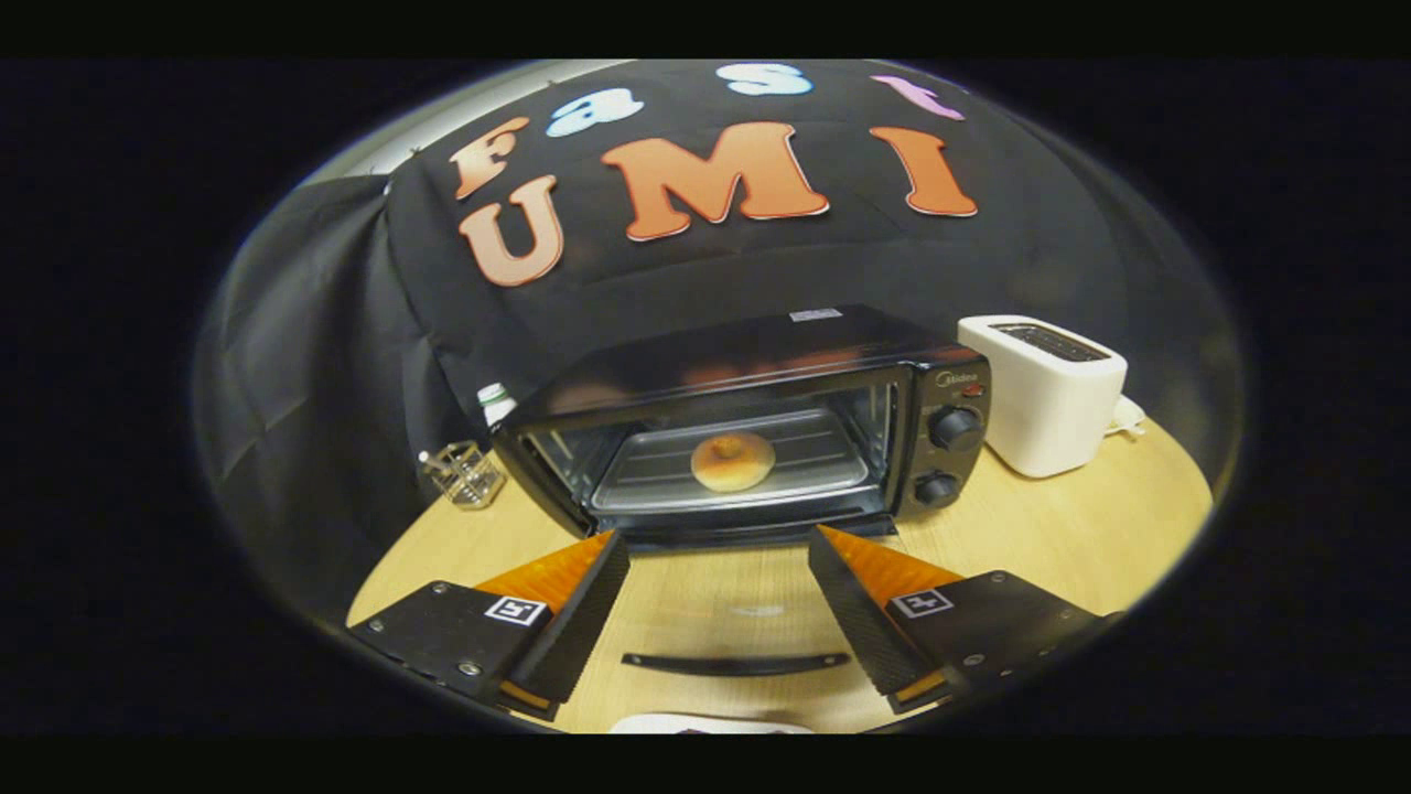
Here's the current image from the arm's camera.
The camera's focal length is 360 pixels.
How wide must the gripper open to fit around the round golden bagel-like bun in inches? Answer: roughly 2.9 in
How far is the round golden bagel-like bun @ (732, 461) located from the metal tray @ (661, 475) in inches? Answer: roughly 3.0 in
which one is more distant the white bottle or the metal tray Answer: the white bottle
